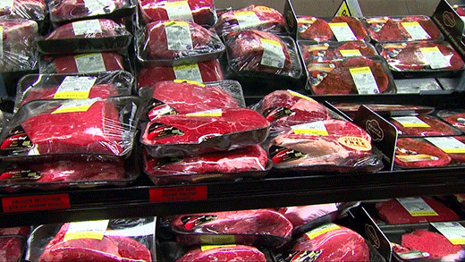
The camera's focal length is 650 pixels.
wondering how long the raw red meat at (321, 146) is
0.20 meters.
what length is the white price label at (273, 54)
0.08 meters.
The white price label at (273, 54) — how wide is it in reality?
0.06 meters.
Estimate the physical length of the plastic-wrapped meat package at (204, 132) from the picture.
0.24 meters.
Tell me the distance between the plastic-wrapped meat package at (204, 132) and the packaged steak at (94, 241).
0.31 meters.
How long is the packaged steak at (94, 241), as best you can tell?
0.25 meters.
